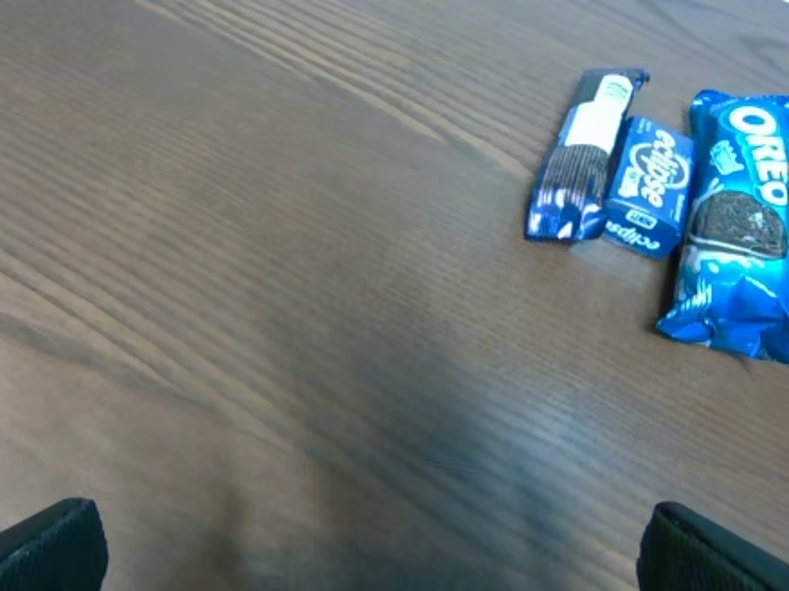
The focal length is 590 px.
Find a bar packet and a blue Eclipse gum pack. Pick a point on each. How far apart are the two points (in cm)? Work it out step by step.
Bar packet: pixel (566, 213), depth ≈ 25.8 cm
Blue Eclipse gum pack: pixel (645, 206), depth ≈ 26.5 cm
Gap across the image ≈ 3.9 cm
Depth gap = 26.5 - 25.8 = 0.7 cm
Straight-line distance = sqrt(gap across the image^2 + depth gap^2) = sqrt(3.9^2 + 0.7^2) = 4.0 cm
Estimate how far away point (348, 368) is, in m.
0.220
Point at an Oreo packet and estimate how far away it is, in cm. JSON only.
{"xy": [730, 314], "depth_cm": 23.0}
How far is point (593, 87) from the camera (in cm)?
30.9
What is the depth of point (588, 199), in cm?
25.7
